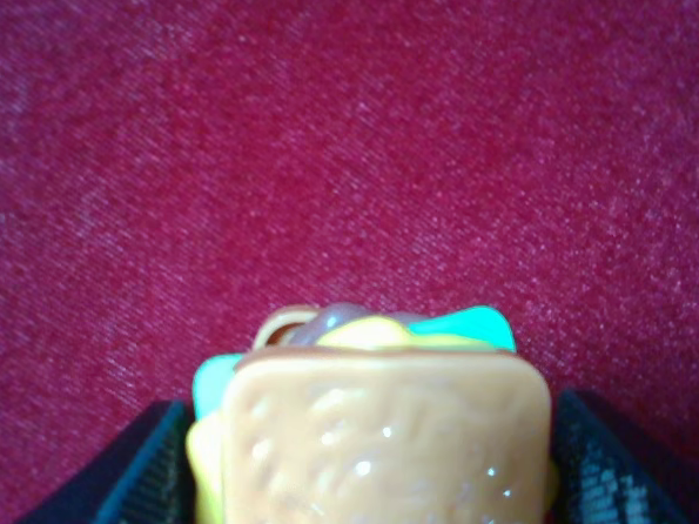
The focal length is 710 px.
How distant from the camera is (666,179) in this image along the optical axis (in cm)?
12.5

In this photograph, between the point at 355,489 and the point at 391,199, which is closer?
the point at 355,489

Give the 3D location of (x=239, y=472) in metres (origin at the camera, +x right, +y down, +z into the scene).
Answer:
(-0.015, 0.028, 0.095)

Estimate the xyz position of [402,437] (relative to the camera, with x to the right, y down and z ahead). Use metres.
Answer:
(0.007, 0.024, 0.095)

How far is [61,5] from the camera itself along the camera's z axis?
11.4cm

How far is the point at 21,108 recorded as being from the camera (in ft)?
0.379

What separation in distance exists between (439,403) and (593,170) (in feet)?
0.176

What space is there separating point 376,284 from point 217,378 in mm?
32

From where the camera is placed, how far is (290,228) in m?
0.121

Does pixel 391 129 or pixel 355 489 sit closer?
pixel 355 489

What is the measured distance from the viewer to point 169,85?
11.7cm

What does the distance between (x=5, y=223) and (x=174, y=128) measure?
0.105 ft

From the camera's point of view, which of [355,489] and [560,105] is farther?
[560,105]

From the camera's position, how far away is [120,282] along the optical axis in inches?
4.72

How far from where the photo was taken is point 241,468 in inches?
3.76

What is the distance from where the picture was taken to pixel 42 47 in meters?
0.115

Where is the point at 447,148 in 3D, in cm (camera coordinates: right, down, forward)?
(1.7, -1.9, 12.2)

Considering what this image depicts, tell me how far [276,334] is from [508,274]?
0.137ft

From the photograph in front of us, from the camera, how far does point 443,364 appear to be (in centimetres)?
9.7

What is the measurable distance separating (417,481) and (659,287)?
0.200ft

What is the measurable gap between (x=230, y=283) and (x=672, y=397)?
0.268 ft
